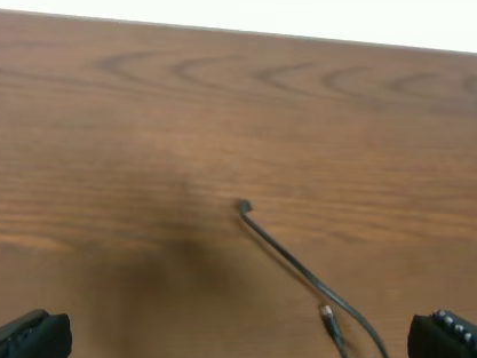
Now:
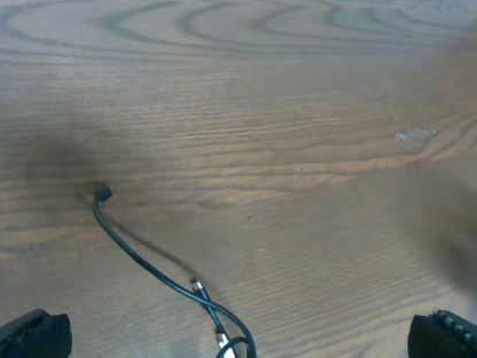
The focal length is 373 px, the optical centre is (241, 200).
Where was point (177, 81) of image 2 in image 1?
[317, 125]
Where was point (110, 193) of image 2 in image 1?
[251, 209]
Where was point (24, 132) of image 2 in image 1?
[184, 150]
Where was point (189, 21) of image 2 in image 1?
[332, 79]
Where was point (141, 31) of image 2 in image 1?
[288, 83]
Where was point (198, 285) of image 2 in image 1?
[326, 311]
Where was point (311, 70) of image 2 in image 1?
[449, 128]
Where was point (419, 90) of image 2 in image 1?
out of view
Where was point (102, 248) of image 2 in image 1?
[236, 257]
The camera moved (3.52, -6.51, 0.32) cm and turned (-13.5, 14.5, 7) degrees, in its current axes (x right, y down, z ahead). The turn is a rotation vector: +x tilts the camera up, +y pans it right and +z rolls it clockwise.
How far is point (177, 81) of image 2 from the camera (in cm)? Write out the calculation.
Same point in image 1: (317, 125)
Lens distortion: small
Corrected for the turn = (317, 125) rotated by (13.5, -14.5, -7) degrees = (208, 25)
Parallax in y = 25 - 81 = -56 px
Pixels from centre = 25 - 200 = -175 px
Depth = (focal length * move down - pixels from centre * move ahead) / parallax = (373 * (-6.51) - (-175) * 0.32) / (-56) = (-2428.23 - (-56)) / (-56) = -2372.23 / (-56) = 42.4 cm
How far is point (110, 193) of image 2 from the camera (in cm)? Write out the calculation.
Same point in image 1: (251, 209)
Lens distortion: small
Corrected for the turn = (251, 209) rotated by (13.5, -14.5, -7) degrees = (150, 123)
Parallax in y = 123 - 193 = -70 px
Pixels from centre = 123 - 200 = -77 px
Depth = (focal length * move down - pixels from centre * move ahead) / parallax = (373 * (-6.51) - (-77) * 0.32) / (-70) = (-2428.23 - (-24.64)) / (-70) = -2403.59 / (-70) = 34.3 cm
